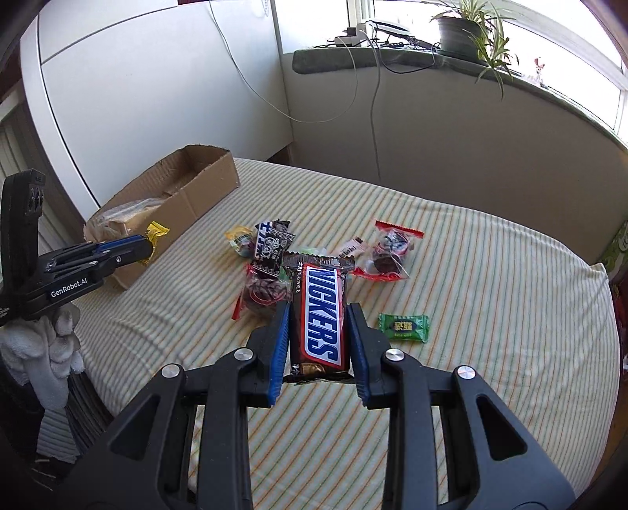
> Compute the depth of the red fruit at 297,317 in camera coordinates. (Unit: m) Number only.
Not in view
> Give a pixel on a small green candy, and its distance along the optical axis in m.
404,327, 0.190 m
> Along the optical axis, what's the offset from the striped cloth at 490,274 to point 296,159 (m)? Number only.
0.620
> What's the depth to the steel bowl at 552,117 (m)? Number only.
Not in view
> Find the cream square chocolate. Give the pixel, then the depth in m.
Not visible
